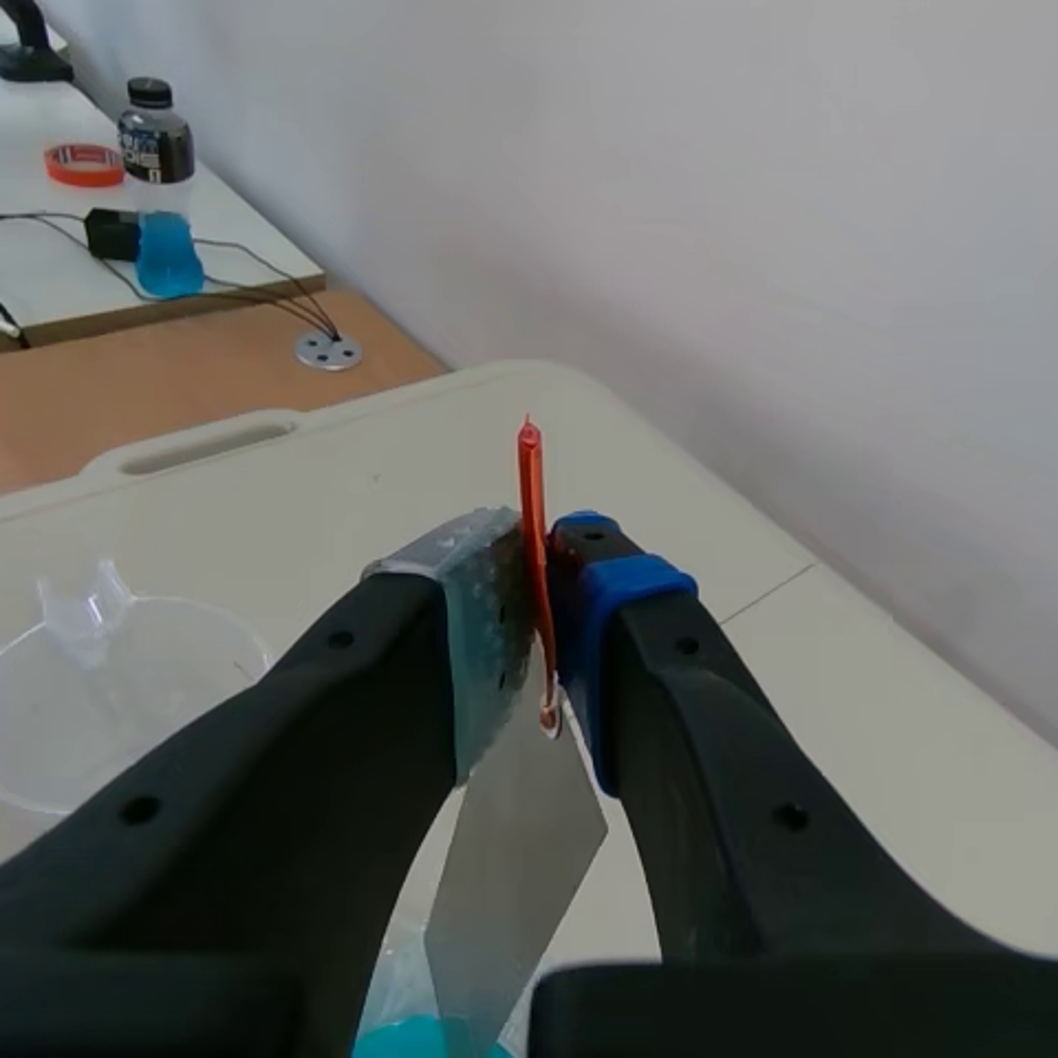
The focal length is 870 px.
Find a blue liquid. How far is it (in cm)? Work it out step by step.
Location: (166, 270)
Endpoints: (170, 212), (170, 296)
Span in the image = 296 - 212 = 84 px
Actual span ≈ 9.0 cm
Depth = focal length · actual span / span in the image = 870 · 9.0 / 84 = 93.2 cm
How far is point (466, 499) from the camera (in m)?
0.524
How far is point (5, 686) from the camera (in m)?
0.287
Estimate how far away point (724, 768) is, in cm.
7.1
